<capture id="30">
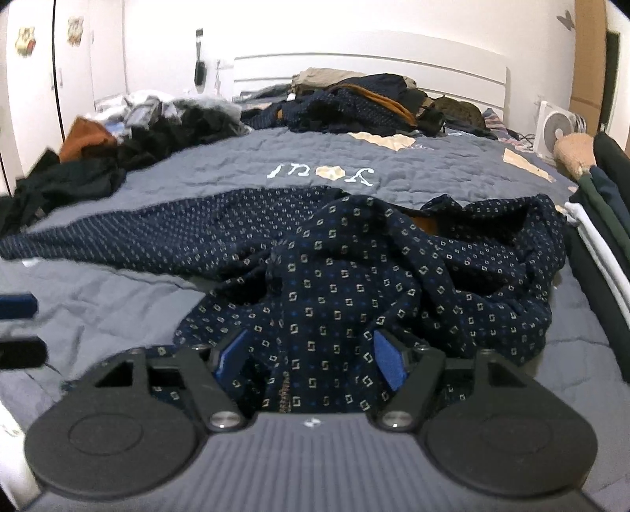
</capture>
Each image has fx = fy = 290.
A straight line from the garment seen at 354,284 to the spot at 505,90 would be 192 centimetres long.
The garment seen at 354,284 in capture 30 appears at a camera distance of 17 centimetres.
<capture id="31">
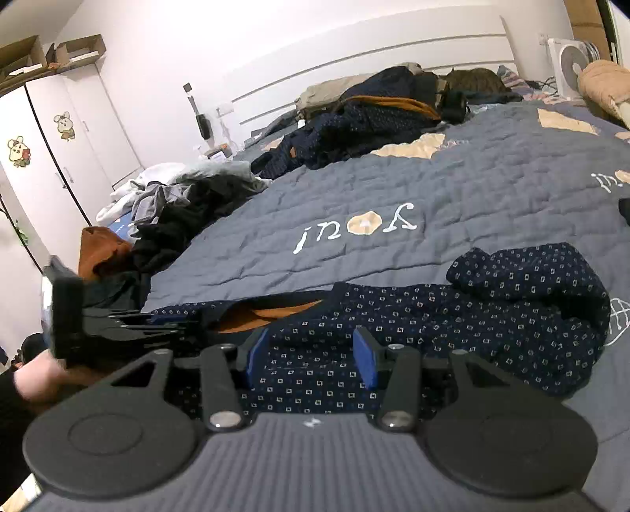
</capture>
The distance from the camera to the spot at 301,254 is 46 centimetres.
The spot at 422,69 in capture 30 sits 134 centimetres from the camera.
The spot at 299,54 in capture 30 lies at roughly 146 centimetres from the camera.
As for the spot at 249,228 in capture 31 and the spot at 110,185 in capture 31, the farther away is the spot at 110,185 in capture 31.
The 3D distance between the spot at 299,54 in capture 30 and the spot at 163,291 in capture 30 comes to 176 centimetres.
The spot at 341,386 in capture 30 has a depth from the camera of 15 centimetres.
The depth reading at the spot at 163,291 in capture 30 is 28 centimetres.
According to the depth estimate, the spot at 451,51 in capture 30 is 123 centimetres from the camera.
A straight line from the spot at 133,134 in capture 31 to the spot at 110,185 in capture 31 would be 51 centimetres long.
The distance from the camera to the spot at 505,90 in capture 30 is 126 centimetres.
